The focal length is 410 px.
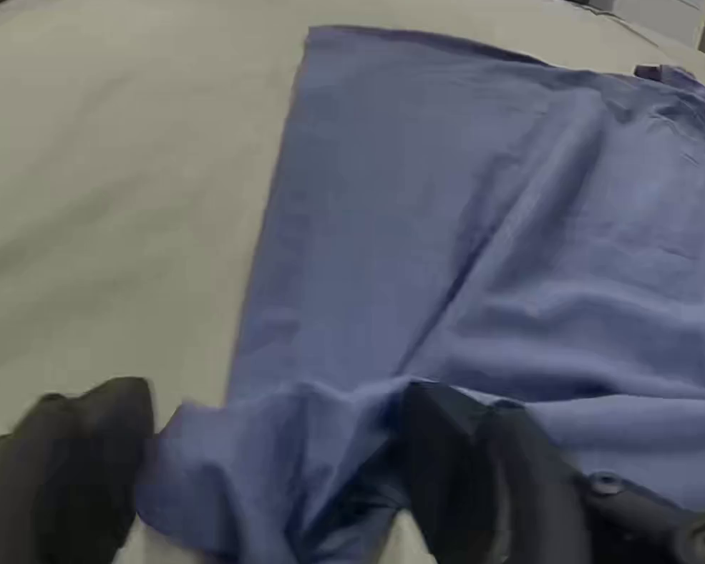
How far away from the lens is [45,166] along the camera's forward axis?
0.621 feet

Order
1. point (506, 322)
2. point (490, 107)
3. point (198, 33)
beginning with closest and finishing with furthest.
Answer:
point (506, 322), point (490, 107), point (198, 33)

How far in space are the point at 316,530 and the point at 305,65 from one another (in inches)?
12.62

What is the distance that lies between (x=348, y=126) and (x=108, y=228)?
15.8 cm

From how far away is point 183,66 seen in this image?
29.1 cm

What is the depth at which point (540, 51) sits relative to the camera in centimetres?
42.9

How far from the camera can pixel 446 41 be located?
0.360 m

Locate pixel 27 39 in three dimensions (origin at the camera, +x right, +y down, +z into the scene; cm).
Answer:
(-43.3, -31.9, 35.7)

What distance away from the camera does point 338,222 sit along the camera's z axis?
191 millimetres

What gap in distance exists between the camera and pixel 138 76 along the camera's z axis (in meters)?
0.276

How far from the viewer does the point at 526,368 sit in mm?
153

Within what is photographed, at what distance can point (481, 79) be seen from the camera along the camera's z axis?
320 millimetres

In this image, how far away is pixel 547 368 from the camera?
153 millimetres

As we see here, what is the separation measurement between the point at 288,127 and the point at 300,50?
0.496ft

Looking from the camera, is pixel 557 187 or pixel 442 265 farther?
pixel 557 187

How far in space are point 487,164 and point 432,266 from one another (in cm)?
9.7

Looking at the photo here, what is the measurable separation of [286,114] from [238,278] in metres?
0.140

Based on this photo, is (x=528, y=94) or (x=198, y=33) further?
(x=198, y=33)

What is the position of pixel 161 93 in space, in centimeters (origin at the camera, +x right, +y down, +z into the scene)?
(-14.1, -14.0, 25.8)

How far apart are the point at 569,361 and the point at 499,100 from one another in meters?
0.229

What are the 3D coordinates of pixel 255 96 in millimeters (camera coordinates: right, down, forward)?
(-67, -131, 263)

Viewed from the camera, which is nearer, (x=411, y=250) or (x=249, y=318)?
(x=249, y=318)

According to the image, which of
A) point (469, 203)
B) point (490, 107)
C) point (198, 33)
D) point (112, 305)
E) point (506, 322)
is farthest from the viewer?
point (198, 33)
